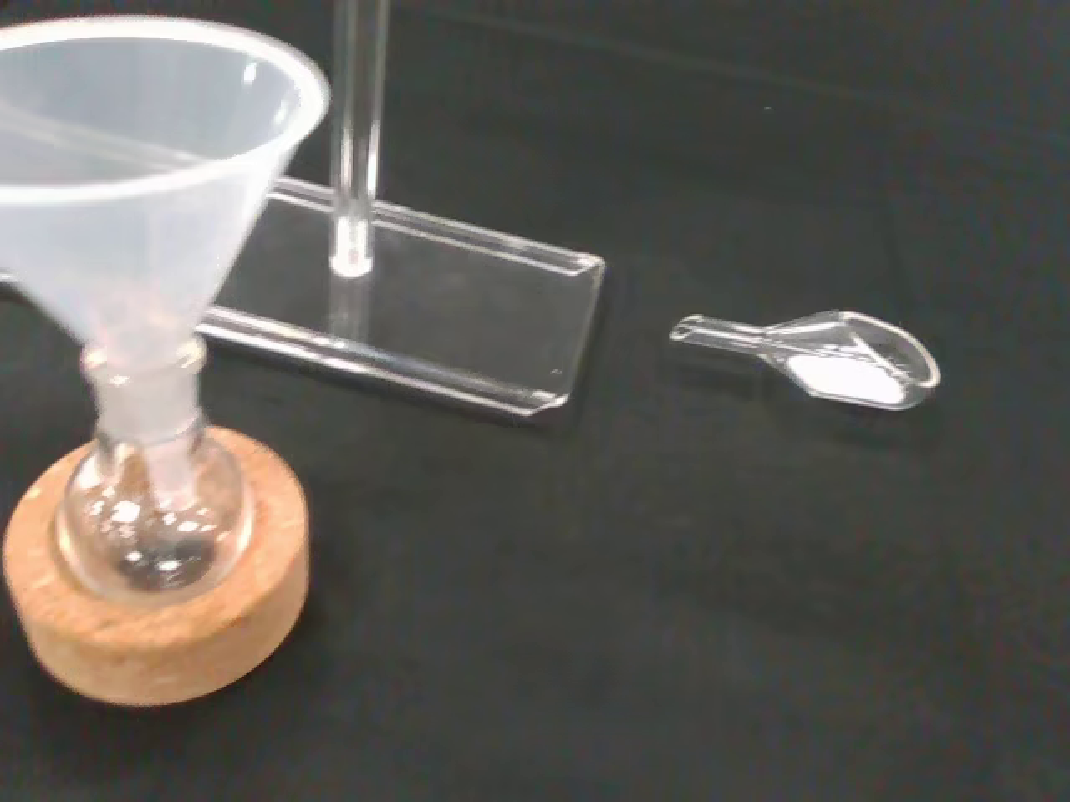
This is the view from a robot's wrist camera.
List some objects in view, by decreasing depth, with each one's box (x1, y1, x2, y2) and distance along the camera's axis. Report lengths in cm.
- glass weighing scoop: [670, 311, 941, 411]; 41.9 cm
- white powder: [786, 354, 904, 404]; 41.9 cm
- clear acrylic stand: [199, 0, 605, 418]; 41.7 cm

